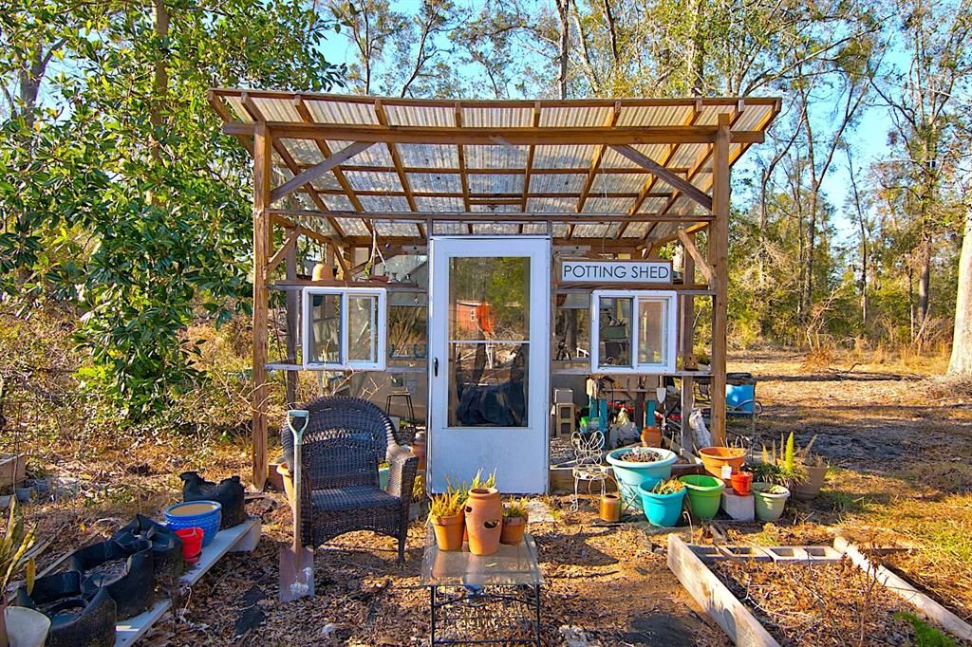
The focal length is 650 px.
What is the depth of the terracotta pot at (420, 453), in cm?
560.9
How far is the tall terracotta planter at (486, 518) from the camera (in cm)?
330.3
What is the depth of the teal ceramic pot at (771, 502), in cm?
486.3
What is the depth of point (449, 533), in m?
3.375
